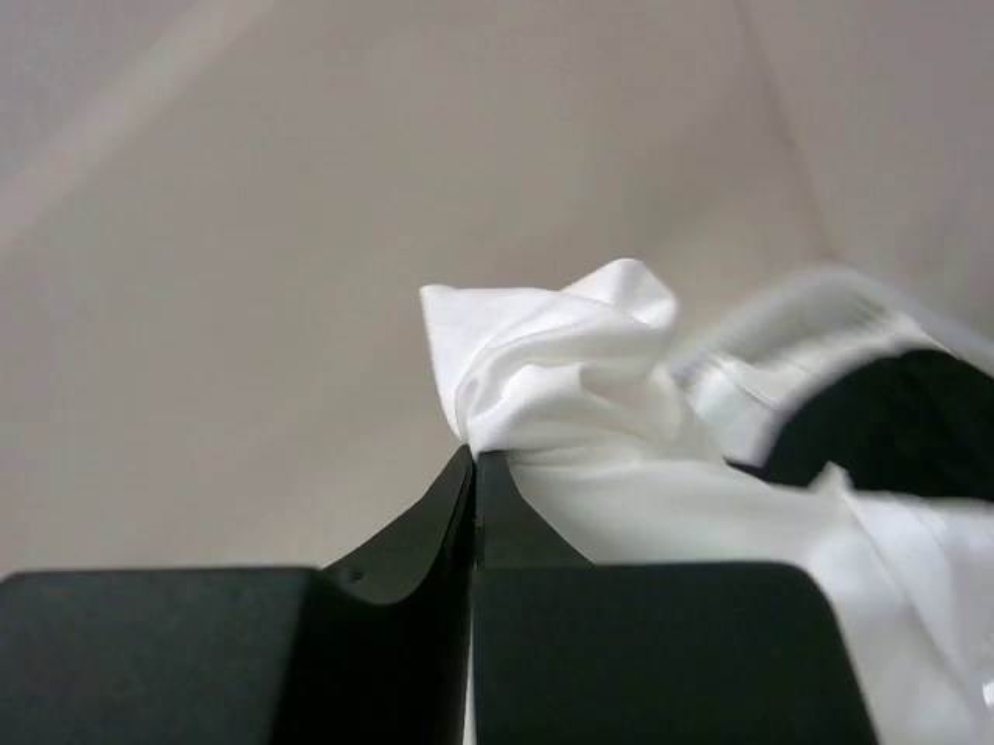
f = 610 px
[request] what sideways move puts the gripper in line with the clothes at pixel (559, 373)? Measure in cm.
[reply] That's 2 cm right.
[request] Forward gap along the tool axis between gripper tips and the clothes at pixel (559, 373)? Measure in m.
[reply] The clothes at pixel (559, 373) is 0.01 m ahead.
